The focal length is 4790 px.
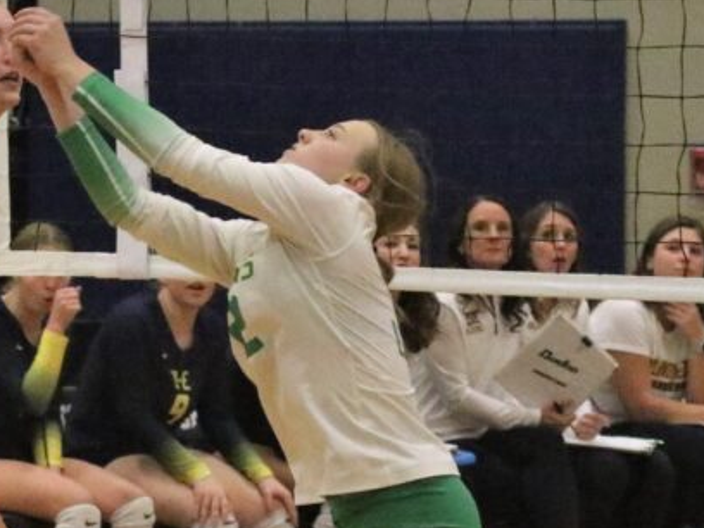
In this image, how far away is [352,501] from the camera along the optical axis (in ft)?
24.7

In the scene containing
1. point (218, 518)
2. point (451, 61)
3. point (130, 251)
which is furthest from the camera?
point (451, 61)

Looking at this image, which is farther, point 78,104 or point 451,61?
point 451,61

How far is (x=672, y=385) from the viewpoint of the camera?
1655cm

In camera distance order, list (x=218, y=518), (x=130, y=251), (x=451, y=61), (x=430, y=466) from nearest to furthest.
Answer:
(x=430, y=466), (x=130, y=251), (x=218, y=518), (x=451, y=61)

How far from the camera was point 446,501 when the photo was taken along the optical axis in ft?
24.4

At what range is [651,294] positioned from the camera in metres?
10.9

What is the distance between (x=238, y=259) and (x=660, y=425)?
8633 millimetres

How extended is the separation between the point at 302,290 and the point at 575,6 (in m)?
15.9

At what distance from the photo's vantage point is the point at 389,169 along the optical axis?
7956mm

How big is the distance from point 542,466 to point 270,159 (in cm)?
694

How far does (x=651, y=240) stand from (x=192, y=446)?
1782 mm

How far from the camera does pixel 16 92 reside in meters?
8.27

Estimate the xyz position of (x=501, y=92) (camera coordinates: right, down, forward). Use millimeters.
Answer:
(711, -818, 22844)

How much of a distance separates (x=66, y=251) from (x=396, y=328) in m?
4.22

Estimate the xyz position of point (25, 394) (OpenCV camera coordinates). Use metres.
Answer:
(-0.95, 0.38, 13.94)

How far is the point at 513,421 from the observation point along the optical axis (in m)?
15.3

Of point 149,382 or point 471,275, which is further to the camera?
point 149,382

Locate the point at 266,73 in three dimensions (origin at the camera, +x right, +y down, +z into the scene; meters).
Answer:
(-0.40, -0.89, 22.25)

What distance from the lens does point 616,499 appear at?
15.7m

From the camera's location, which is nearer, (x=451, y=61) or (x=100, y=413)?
(x=100, y=413)

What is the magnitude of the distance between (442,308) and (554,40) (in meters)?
7.62

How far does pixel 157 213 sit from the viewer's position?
7720 millimetres
